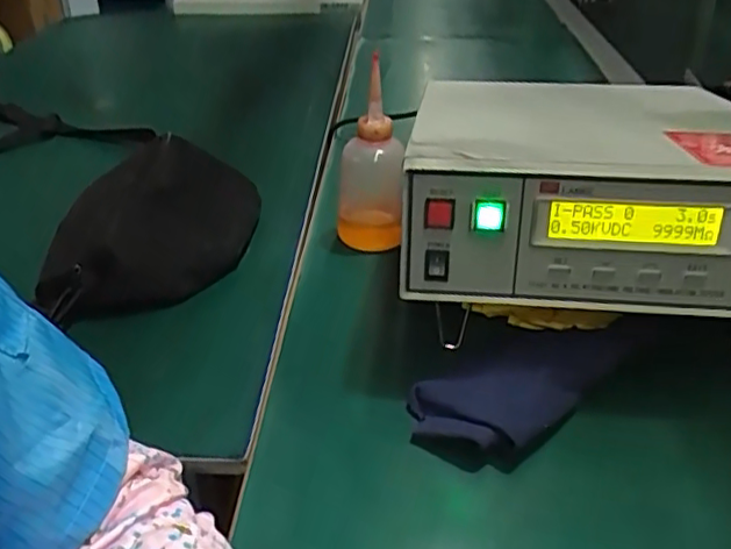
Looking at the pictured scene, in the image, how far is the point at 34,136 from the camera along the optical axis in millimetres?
916

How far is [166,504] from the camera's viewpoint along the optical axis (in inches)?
12.64

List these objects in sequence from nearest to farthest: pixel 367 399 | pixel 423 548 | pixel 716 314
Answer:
pixel 423 548 → pixel 716 314 → pixel 367 399

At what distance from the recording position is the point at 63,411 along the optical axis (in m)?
0.296

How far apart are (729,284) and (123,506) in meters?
0.361

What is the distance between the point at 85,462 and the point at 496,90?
574mm

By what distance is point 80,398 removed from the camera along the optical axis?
0.308 metres

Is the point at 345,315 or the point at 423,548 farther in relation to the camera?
the point at 345,315

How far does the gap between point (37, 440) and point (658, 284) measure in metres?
0.350

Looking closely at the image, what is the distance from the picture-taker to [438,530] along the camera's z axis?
1.299 feet

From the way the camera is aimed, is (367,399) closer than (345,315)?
Yes

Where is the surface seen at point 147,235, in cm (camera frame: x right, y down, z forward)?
(-18.9, -3.4, 60.1)

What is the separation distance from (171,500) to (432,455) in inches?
6.74

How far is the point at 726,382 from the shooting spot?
48.4cm

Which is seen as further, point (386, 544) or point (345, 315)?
point (345, 315)

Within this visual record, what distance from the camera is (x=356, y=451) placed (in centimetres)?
45.0

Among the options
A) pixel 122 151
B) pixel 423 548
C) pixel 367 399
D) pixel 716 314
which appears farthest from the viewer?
pixel 122 151

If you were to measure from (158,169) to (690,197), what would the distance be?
0.477 meters

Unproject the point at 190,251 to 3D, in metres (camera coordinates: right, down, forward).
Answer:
(-0.156, -0.020, 0.615)

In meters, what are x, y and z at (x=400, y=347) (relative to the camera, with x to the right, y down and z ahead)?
(0.027, 0.056, 0.532)

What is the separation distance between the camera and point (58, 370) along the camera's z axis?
0.305m

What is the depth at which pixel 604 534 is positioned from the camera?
1.258 feet

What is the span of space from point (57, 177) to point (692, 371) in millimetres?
776
